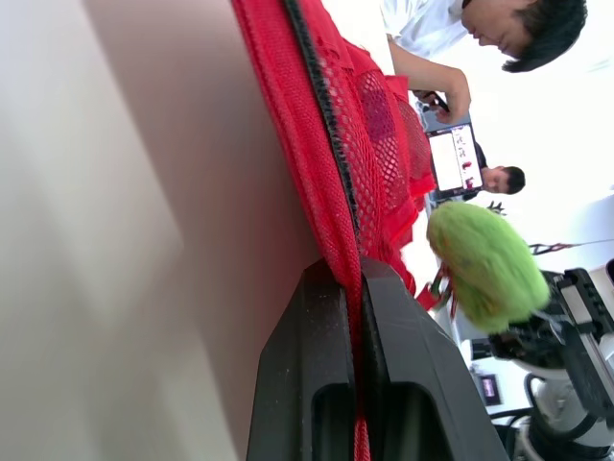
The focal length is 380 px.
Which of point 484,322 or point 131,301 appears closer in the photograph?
point 131,301

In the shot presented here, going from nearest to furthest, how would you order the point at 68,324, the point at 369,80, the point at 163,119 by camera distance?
the point at 68,324 < the point at 163,119 < the point at 369,80

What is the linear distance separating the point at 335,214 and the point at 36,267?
0.054m

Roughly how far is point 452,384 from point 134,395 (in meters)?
0.059

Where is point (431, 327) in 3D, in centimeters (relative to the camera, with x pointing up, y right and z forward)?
(-1.6, 2.1, 6.5)

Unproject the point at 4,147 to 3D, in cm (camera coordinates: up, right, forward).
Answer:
(1.5, -5.3, 6.4)

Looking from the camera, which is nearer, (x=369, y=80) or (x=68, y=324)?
(x=68, y=324)

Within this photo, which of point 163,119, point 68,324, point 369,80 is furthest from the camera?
point 369,80

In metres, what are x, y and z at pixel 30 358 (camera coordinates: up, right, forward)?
(-0.021, -0.046, 0.061)

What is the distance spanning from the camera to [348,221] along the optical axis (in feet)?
0.239

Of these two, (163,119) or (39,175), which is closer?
(39,175)

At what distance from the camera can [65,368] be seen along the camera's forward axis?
0.215ft

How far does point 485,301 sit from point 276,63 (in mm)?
121

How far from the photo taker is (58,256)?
68 millimetres

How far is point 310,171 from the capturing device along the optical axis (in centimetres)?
7.3

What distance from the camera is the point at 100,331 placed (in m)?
0.071

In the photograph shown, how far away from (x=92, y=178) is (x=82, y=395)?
0.137 feet

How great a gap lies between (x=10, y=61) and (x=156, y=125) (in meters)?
0.030

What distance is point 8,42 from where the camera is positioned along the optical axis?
6.7cm

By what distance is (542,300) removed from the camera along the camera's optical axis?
140mm

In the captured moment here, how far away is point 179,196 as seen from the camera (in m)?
0.093

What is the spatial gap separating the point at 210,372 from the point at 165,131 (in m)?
0.059

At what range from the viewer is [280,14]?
0.075 m
